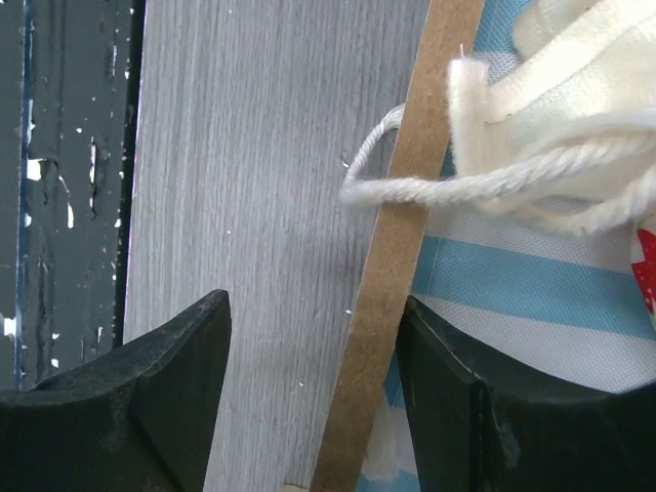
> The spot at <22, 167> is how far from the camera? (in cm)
24.8 cm.
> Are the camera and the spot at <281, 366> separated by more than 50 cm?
No.
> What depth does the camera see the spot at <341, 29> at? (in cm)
22.6 cm.
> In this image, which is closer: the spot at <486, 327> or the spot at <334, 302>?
The spot at <486, 327>.
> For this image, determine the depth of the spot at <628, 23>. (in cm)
10.7 cm.
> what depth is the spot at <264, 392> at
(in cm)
24.9 cm.
